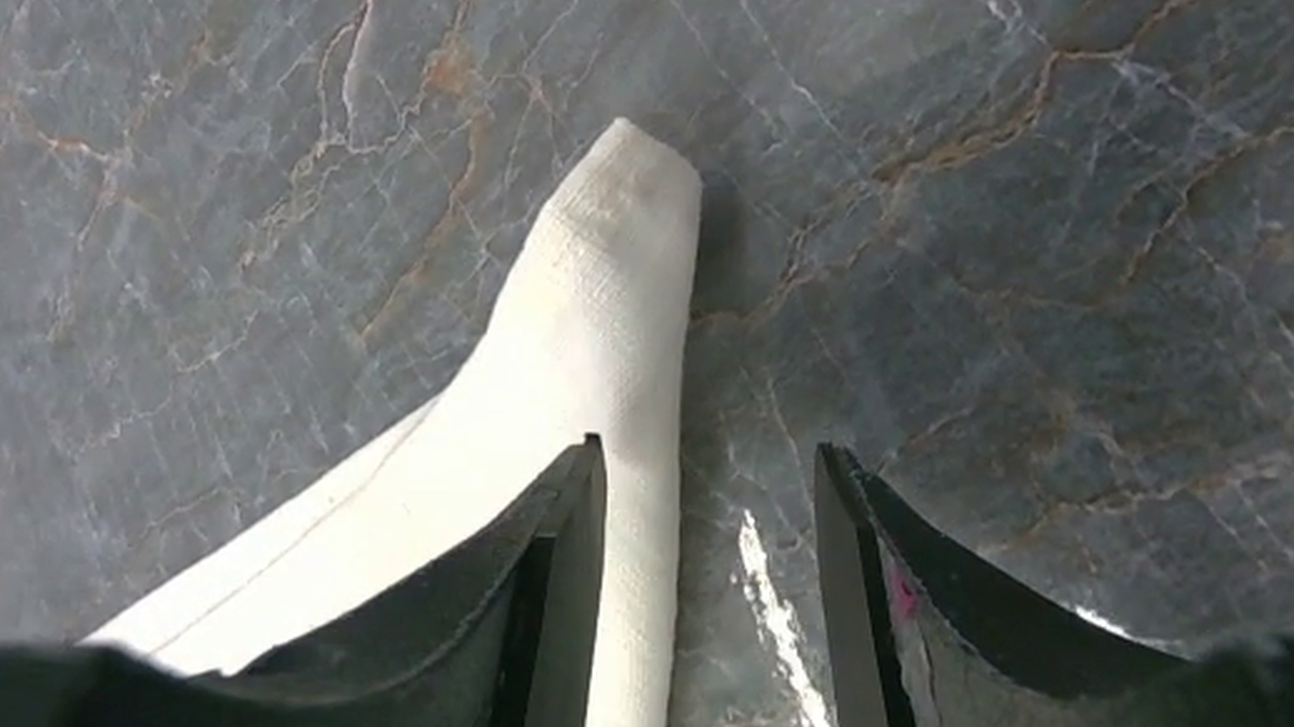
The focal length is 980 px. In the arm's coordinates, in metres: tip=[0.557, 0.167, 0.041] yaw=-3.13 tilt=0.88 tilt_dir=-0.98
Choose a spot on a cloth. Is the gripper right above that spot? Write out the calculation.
Cloth: pixel (580, 353)
Where the gripper would land: (776, 439)
Gap right in the image ≈ -0.038 m
Gap up in the image ≈ 0.011 m
Image right, in the arm's axes = (cos(yaw), sin(yaw)) = (cos(-3.13), sin(-3.13)) = (-1.000, -0.012)
Image up, in the arm's axes = (-sin(yaw), cos(yaw)) = (0.012, -1.000)
Move = gap right × image right + gap up × image up = -0.038 × (-1.000, -0.012) + 0.011 × (0.012, -1.000) = (0.038, -0.011) m
Target = tip + move = (0.557, 0.167) + (0.038, -0.011) = (0.595, 0.156) m
Length of the move = √(0.038² + (-0.011)²) = 0.040 m
Lined up (within 0.02 m)? 0.040 ≥ 0.02, so no
